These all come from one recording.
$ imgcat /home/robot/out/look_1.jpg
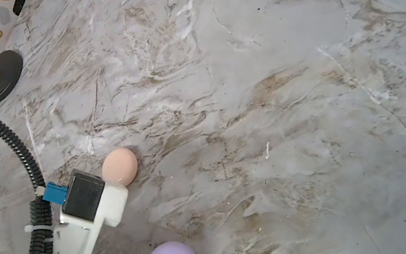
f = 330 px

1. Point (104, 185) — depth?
about 9.4 inches
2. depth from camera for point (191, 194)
about 14.2 inches
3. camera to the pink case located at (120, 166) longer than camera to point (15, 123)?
nope
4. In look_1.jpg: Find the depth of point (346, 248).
about 11.3 inches
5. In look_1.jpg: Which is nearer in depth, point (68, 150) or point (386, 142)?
point (386, 142)
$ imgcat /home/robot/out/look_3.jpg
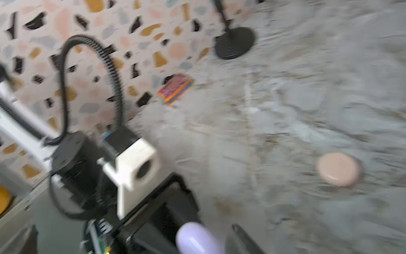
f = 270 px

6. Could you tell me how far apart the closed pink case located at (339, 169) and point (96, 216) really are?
about 14.0 inches
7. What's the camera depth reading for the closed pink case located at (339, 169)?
about 18.4 inches
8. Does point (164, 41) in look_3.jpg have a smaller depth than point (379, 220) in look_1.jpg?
nope
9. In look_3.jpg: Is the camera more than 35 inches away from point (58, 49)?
nope
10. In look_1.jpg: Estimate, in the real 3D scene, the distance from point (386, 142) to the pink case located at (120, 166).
about 10.7 inches
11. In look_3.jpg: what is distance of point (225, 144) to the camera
about 23.0 inches
